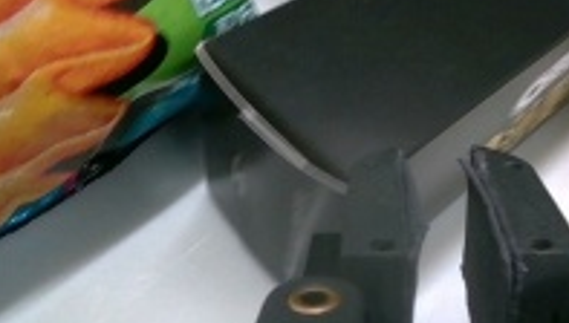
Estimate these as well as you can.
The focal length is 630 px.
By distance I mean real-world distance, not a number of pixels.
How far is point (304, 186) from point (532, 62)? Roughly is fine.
6 centimetres

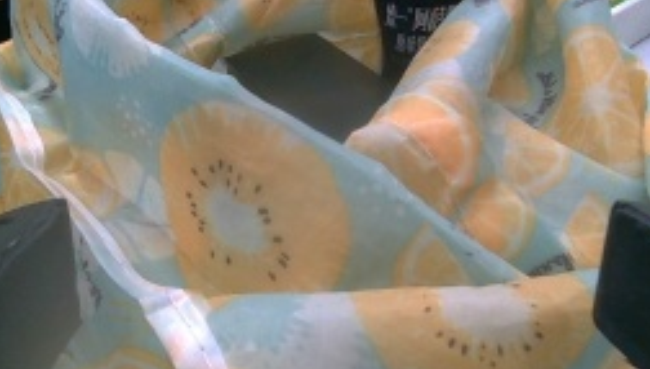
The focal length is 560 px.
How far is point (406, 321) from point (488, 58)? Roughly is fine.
10 centimetres

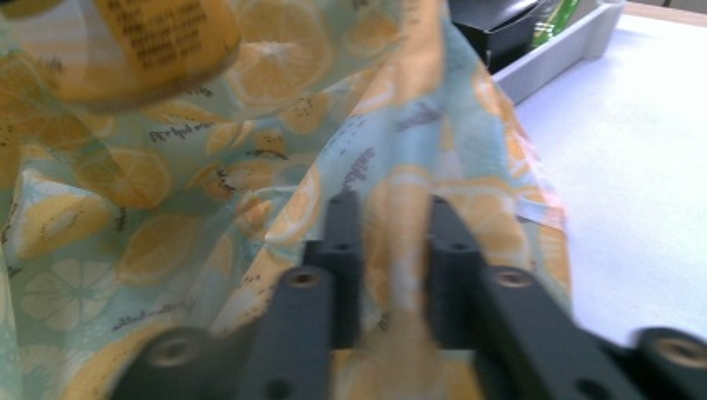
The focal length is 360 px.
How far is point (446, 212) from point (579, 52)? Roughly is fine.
24 centimetres

